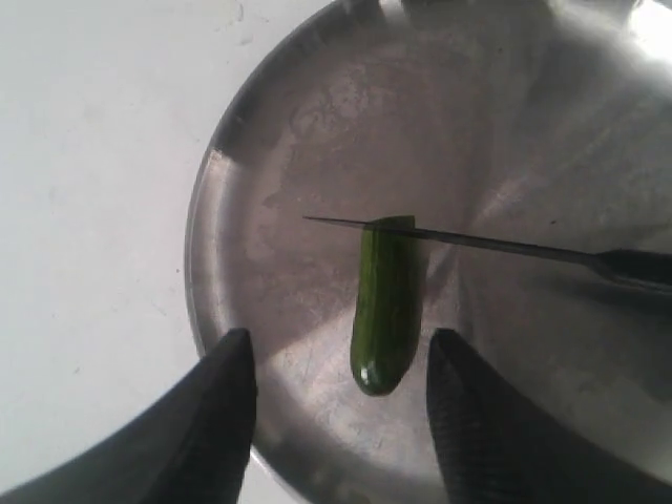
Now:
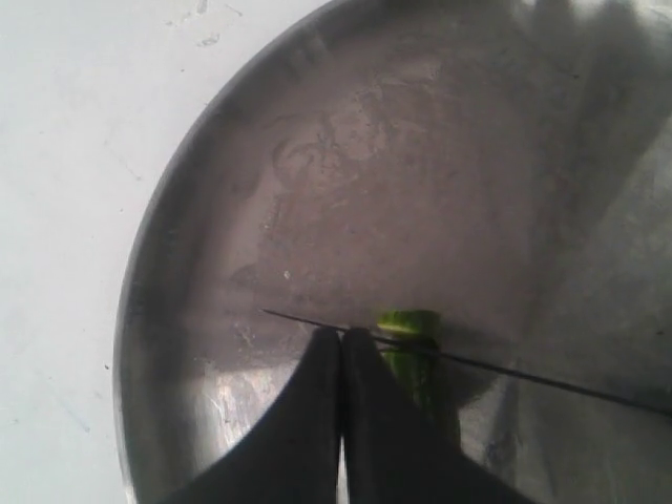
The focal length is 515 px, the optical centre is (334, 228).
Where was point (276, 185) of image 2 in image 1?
[292, 137]
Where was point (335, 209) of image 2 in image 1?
[333, 152]
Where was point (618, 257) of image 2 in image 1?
[527, 173]
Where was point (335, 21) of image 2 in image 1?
[330, 21]
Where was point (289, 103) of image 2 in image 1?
[300, 80]
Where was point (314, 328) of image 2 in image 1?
[319, 233]
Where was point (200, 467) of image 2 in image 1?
[244, 327]
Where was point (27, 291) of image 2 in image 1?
[124, 220]
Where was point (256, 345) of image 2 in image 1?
[280, 247]
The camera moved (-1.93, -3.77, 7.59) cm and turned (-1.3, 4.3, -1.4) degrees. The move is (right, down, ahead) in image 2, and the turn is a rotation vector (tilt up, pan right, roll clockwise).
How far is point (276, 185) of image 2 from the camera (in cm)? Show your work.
Same point in image 1: (292, 137)
Lens distortion: small
Corrected for the turn = (292, 137) rotated by (1.3, -4.3, 1.4) degrees = (255, 123)
Shift in y = 123 - 185 = -62 px
Pixels from centre = 123 - 228 = -105 px
Depth = (focal length × move down - pixels from centre × move ahead) / shift = (515 × (-3.77) - (-105) × 7.59) / (-62) = (-1941.55 - (-796.95)) / (-62) = -1144.6 / (-62) = 18.5 cm
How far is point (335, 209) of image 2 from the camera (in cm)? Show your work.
Same point in image 1: (333, 152)
Lens distortion: small
Corrected for the turn = (333, 152) rotated by (1.3, -4.3, 1.4) degrees = (296, 139)
Shift in y = 139 - 209 = -70 px
Pixels from centre = 139 - 228 = -89 px
Depth = (focal length × move down - pixels from centre × move ahead) / shift = (515 × (-3.77) - (-89) × 7.59) / (-70) = (-1941.55 - (-675.51)) / (-70) = -1266.04 / (-70) = 18.1 cm
